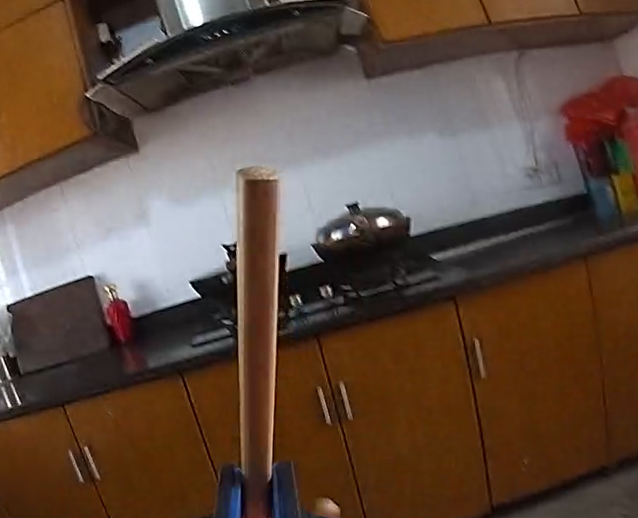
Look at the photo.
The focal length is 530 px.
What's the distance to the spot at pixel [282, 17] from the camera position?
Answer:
148 cm
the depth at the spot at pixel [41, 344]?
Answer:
188 cm
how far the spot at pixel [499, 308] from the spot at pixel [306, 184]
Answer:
87 cm
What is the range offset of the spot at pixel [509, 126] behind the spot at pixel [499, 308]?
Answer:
55 cm
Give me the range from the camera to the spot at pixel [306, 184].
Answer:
195 cm
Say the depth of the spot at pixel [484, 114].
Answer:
195 cm
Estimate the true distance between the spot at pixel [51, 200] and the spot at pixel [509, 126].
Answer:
183 cm
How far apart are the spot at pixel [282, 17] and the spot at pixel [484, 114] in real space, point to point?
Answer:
88 cm
